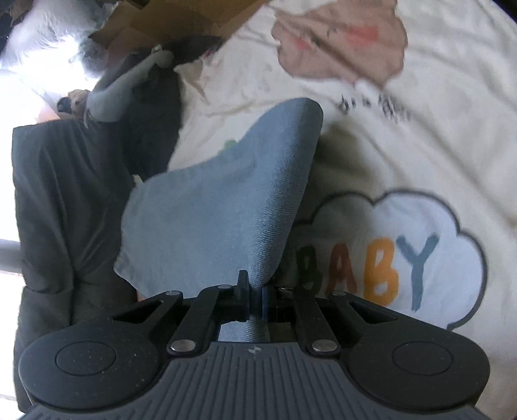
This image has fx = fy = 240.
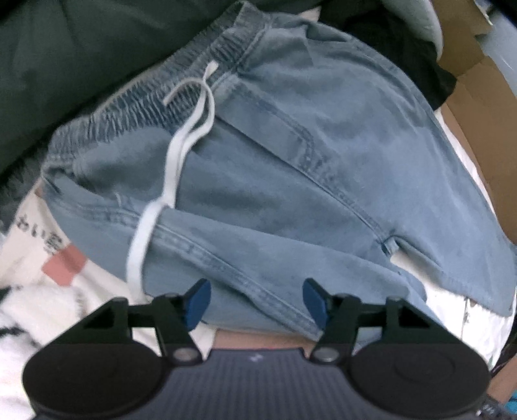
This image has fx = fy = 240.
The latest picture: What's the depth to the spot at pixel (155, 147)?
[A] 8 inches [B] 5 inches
[A]

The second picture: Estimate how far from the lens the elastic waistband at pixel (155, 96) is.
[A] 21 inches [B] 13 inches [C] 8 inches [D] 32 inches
[C]

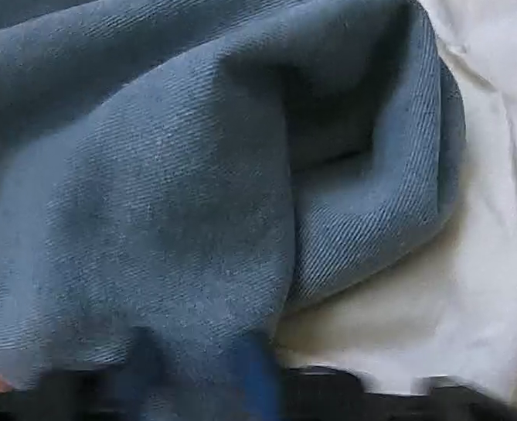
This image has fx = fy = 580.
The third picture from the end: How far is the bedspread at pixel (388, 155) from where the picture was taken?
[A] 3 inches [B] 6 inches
[B]

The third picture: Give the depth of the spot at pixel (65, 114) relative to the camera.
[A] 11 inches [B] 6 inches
[B]

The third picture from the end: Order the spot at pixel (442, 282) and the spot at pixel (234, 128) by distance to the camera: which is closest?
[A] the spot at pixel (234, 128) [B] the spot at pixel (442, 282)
[B]

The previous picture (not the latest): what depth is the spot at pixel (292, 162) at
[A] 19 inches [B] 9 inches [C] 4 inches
[B]

